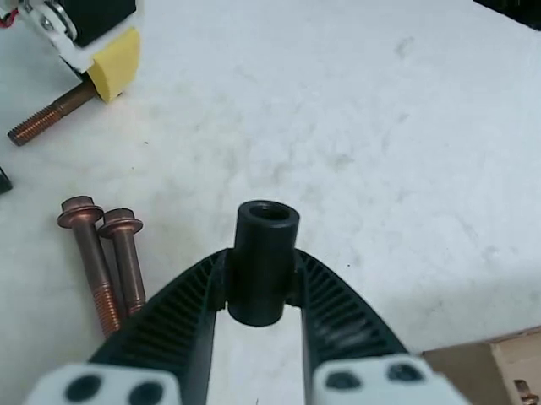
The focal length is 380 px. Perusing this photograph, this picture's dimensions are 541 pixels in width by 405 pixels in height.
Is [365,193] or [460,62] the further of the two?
[460,62]

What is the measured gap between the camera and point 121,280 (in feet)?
0.58

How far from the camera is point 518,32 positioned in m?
0.35

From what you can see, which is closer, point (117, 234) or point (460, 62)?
point (117, 234)

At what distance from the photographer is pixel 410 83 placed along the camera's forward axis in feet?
0.96

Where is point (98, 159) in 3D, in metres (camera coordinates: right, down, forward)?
(-0.101, -0.025, 0.216)

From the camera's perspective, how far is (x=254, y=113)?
251 mm

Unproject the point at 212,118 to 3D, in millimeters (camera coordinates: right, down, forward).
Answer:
(-42, -54, 243)

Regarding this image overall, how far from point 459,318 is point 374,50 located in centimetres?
20.9

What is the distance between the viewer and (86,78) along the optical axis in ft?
0.71

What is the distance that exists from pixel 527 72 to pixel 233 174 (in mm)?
278

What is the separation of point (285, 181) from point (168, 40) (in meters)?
0.14

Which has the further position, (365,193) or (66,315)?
(365,193)

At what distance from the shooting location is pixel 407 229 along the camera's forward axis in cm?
23.1

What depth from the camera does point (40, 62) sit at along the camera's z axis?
0.787ft

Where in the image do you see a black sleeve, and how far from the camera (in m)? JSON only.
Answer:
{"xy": [264, 257], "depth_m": 0.119}

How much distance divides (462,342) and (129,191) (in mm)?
197

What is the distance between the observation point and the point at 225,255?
128 millimetres
